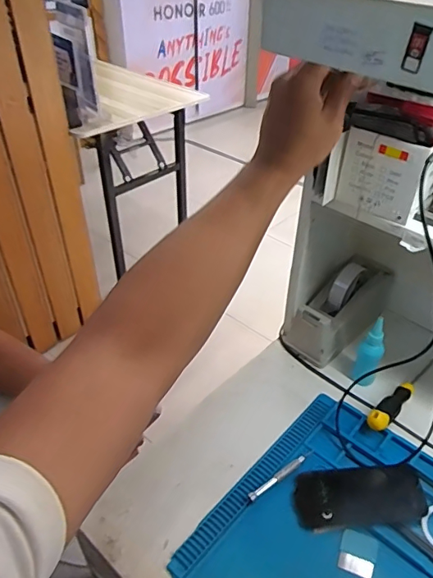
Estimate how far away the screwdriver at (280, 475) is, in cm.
58.2
